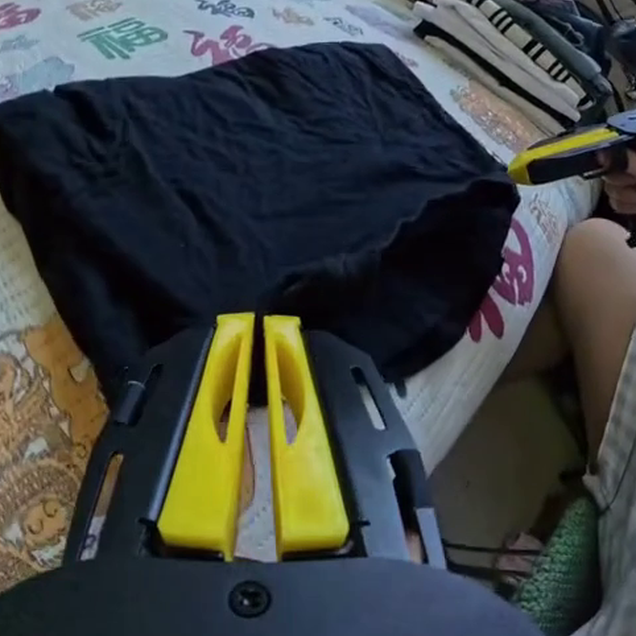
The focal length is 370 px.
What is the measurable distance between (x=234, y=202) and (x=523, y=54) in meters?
0.732

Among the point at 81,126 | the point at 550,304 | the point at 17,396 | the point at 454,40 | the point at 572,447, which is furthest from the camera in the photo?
the point at 572,447

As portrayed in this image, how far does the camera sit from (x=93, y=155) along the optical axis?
228mm

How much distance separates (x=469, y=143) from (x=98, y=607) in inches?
20.80

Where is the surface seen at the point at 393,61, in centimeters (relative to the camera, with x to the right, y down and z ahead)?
(12.2, -36.6, 46.0)

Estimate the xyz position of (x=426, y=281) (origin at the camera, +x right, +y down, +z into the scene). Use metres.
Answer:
(0.090, -0.029, 0.300)

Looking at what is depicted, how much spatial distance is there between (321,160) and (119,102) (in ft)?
0.626

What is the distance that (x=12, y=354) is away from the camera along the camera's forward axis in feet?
0.583

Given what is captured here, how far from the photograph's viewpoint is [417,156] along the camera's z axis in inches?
14.94

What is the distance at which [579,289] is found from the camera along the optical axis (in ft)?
1.434

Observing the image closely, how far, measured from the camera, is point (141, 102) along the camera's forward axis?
274 millimetres

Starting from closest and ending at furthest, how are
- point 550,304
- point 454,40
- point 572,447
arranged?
point 550,304 < point 454,40 < point 572,447

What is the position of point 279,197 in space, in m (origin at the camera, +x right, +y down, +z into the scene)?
(-0.030, -0.097, 0.289)

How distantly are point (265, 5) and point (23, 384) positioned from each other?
2.160 feet

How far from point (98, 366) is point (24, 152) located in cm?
17.3

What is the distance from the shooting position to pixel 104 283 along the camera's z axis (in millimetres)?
199

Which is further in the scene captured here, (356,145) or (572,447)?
(572,447)

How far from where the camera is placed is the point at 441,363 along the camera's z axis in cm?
29.5

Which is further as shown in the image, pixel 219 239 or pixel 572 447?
pixel 572 447

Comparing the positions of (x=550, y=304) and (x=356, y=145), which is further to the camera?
(x=550, y=304)

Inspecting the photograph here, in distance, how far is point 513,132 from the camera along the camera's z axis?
0.558m

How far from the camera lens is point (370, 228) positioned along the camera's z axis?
1.003 ft

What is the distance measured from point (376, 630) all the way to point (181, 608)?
0.096 feet
